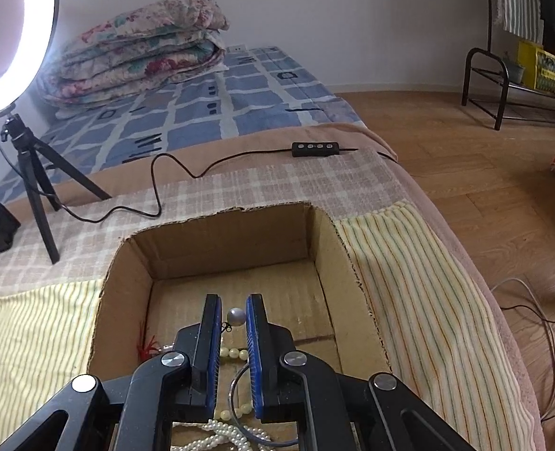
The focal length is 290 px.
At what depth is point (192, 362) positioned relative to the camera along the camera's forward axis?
3.00 inches

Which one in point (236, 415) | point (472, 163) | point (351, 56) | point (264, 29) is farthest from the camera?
point (351, 56)

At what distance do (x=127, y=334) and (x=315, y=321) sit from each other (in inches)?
5.71

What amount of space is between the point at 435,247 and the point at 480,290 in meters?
0.064

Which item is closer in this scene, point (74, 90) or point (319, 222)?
point (319, 222)

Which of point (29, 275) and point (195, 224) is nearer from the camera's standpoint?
point (195, 224)

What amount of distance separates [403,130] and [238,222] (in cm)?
115.7

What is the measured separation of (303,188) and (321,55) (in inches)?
51.85

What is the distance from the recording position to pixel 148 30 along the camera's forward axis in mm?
719

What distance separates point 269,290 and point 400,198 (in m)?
0.189

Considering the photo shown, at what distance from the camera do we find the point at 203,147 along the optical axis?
0.454 m

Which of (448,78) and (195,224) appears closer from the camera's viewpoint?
(195,224)

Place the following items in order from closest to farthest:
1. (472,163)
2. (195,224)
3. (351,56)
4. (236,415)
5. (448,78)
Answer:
(236,415) → (195,224) → (472,163) → (351,56) → (448,78)

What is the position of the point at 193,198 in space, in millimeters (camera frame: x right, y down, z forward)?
(-105, -35, 356)

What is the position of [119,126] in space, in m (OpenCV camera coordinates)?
(-0.403, -0.261, 0.646)

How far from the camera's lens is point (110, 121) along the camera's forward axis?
0.695 meters

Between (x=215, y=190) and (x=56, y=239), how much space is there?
242mm

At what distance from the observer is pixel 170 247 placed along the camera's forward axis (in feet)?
0.777

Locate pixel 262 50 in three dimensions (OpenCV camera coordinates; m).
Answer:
(-0.042, -0.806, 1.171)

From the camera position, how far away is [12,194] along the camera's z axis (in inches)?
19.13

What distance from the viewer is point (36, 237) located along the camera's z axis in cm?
33.1

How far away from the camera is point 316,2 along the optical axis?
3.711 ft

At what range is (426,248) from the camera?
0.258m
